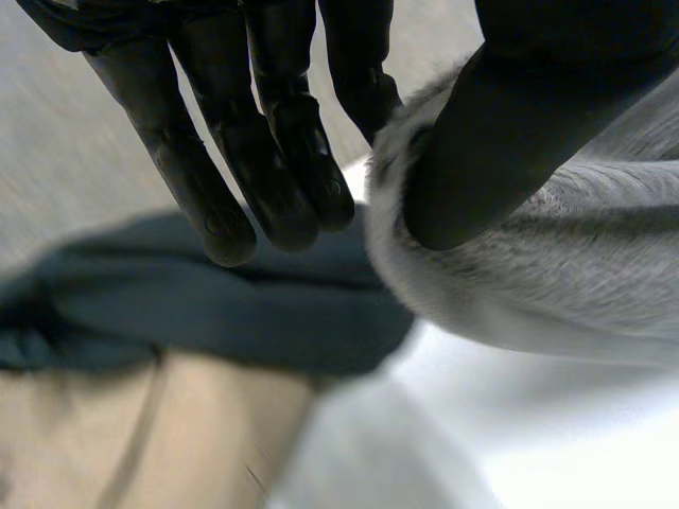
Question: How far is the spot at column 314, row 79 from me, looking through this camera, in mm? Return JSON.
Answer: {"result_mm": 663}

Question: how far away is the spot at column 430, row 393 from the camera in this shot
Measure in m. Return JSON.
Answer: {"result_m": 0.258}

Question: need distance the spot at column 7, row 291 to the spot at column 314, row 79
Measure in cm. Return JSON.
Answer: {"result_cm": 53.7}

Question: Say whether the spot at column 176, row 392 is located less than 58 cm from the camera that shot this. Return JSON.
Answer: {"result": true}

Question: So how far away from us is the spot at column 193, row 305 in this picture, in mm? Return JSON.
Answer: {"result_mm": 255}

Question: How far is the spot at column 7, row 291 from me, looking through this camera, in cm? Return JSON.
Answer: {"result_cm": 25.2}

